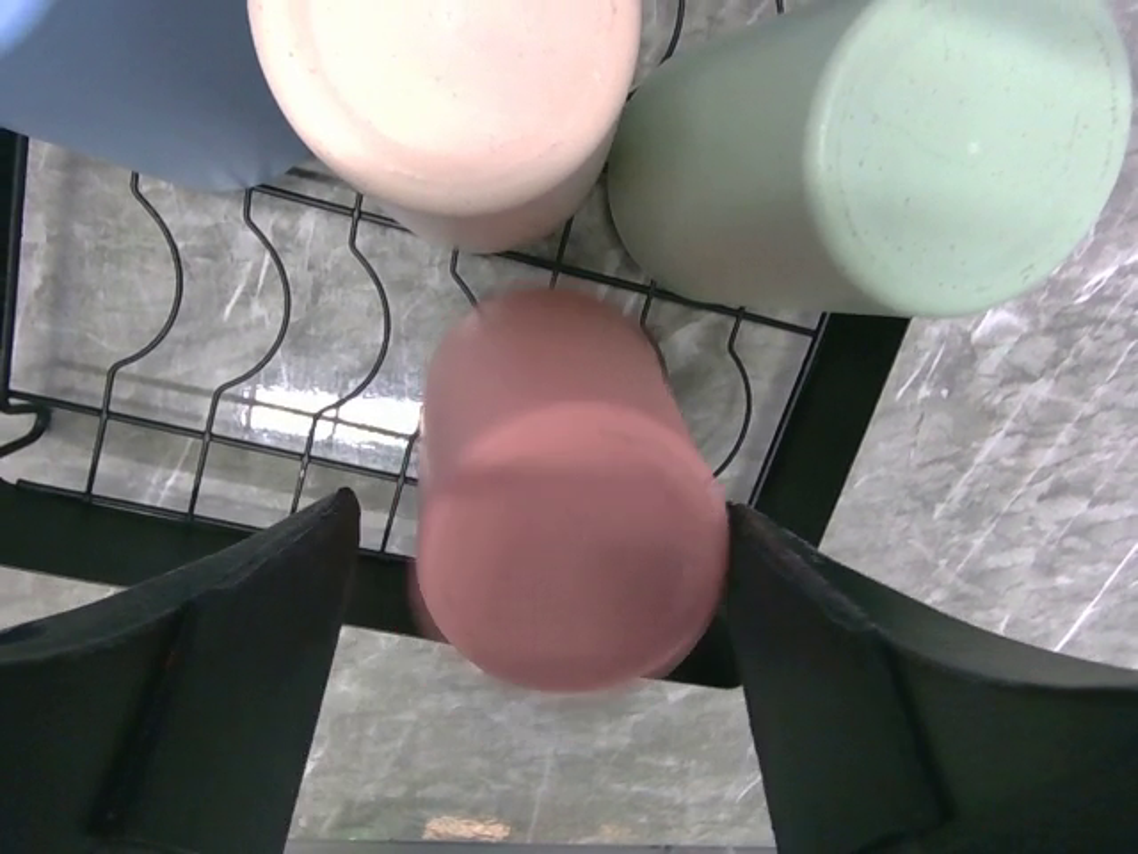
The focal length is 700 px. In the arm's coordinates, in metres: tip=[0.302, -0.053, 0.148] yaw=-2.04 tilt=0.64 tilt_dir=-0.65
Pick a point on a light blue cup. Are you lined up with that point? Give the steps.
Light blue cup: at (152, 88)
Where the gripper would land if lowered vertically: (539, 514)
Error right in the image ~ -0.073 m
Error up in the image ~ 0.084 m
Image right, in the arm's axes = (cos(yaw), sin(yaw)) = (cos(-2.04), sin(-2.04)) = (-0.452, -0.892)
Image up, in the arm's axes = (-sin(yaw), cos(yaw)) = (0.892, -0.452)
Move = error right * image right + error up * image up = -0.073 * (-0.452, -0.892) + 0.084 * (0.892, -0.452) = (0.108, 0.027) m
Goal = tip + move = (0.302, -0.053) + (0.108, 0.027) = (0.410, -0.026) m
Distance to move = sqrt(0.108**2 + 0.027**2) = 0.111 m
Lined up (within 0.02 m)? 0.111 >= 0.02, so no
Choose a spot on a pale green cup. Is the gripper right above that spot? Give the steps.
Pale green cup: at (847, 155)
Where the gripper would land if lowered vertically: (539, 514)
Error right in the image ~ 0.051 m
Error up in the image ~ 0.071 m
Image right, in the arm's axes = (cos(yaw), sin(yaw)) = (cos(-2.04), sin(-2.04)) = (-0.452, -0.892)
Image up, in the arm's axes = (-sin(yaw), cos(yaw)) = (0.892, -0.452)
Move = error right * image right + error up * image up = 0.051 * (-0.452, -0.892) + 0.071 * (0.892, -0.452) = (0.040, -0.078) m
Goal = tip + move = (0.302, -0.053) + (0.040, -0.078) = (0.342, -0.131) m
Distance to move = sqrt(0.040**2 + (-0.078)**2) = 0.088 m
Lined up (within 0.02 m)? 0.088 >= 0.02, so no
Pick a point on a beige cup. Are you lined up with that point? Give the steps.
Beige cup: at (468, 114)
Where the gripper would land if lowered vertically: (539, 514)
Error right in the image ~ -0.012 m
Error up in the image ~ 0.076 m
Image right, in the arm's axes = (cos(yaw), sin(yaw)) = (cos(-2.04), sin(-2.04)) = (-0.452, -0.892)
Image up, in the arm's axes = (-sin(yaw), cos(yaw)) = (0.892, -0.452)
Move = error right * image right + error up * image up = -0.012 * (-0.452, -0.892) + 0.076 * (0.892, -0.452) = (0.073, -0.024) m
Goal = tip + move = (0.302, -0.053) + (0.073, -0.024) = (0.375, -0.077) m
Distance to move = sqrt(0.073**2 + (-0.024)**2) = 0.077 m
Lined up (within 0.02 m)? 0.077 >= 0.02, so no
